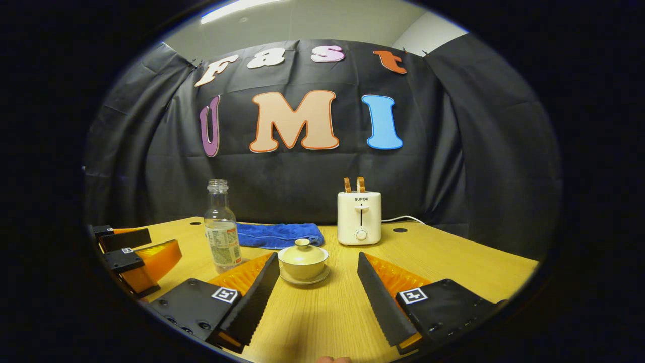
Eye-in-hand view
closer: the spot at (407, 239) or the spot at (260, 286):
The spot at (260, 286)
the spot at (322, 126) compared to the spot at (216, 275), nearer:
The spot at (216, 275)
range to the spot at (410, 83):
64cm
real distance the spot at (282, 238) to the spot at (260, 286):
39cm
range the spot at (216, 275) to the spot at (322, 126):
68cm
